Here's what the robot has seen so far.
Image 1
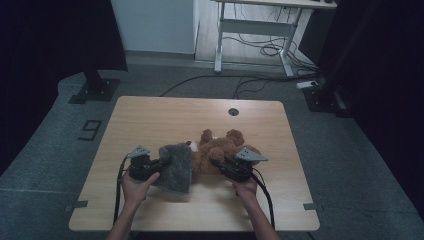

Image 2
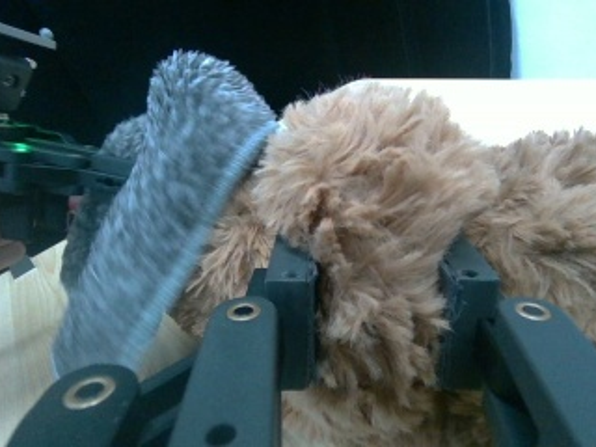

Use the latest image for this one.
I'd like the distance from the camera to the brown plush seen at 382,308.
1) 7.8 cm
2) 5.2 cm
1
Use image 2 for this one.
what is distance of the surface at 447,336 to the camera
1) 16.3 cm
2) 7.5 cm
2
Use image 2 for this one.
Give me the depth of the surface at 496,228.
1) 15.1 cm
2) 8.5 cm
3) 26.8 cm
2
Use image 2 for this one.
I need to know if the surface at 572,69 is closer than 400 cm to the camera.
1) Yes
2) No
1
